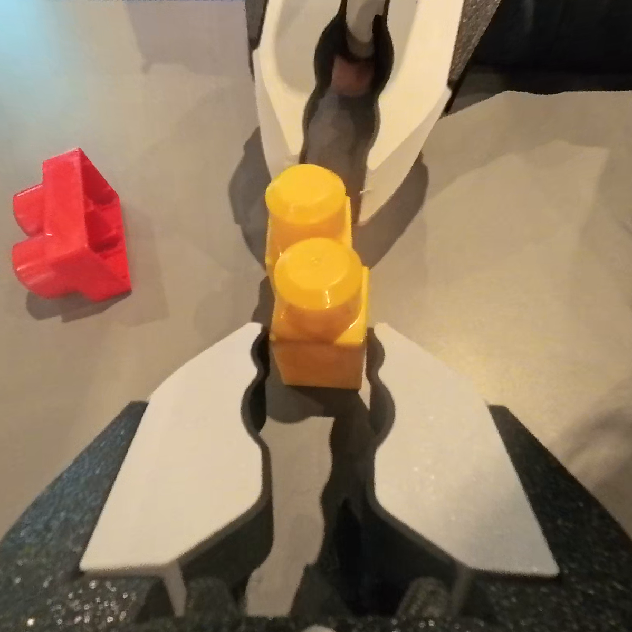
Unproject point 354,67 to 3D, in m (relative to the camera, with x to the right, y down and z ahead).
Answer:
(0.018, -0.117, 0.219)

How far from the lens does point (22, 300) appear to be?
0.200 meters

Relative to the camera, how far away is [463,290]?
0.189m

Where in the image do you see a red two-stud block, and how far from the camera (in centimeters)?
(71, 236), 17.5 centimeters

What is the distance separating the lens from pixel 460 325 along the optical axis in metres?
0.180

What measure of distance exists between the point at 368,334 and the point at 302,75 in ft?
0.334

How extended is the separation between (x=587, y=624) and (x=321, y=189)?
0.127 m

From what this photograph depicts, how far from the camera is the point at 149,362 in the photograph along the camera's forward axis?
0.179 meters

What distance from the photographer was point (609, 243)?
19.8 cm

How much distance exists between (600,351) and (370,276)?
98 millimetres

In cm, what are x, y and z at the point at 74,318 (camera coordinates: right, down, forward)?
(-11.0, 0.3, 19.3)

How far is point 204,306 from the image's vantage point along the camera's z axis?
193mm

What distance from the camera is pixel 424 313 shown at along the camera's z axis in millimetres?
184

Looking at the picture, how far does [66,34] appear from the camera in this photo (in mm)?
324
